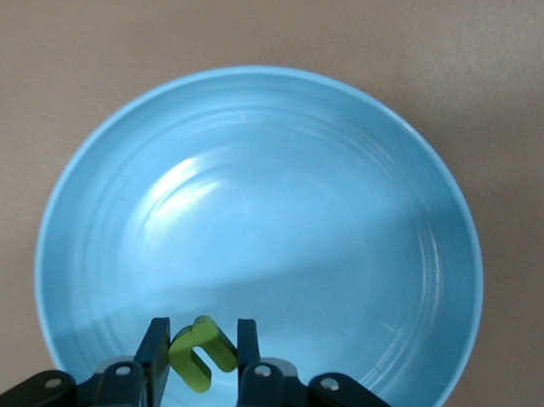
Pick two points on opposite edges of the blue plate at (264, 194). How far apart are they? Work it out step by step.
Real size ≈ 18.9 cm
Edges: (47, 206), (481, 262)
Size in pixels = √((481 − 47)² + (262 − 206)²) = 438 px
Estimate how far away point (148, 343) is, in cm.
14.0
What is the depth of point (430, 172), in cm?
16.2
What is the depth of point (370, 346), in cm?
19.3
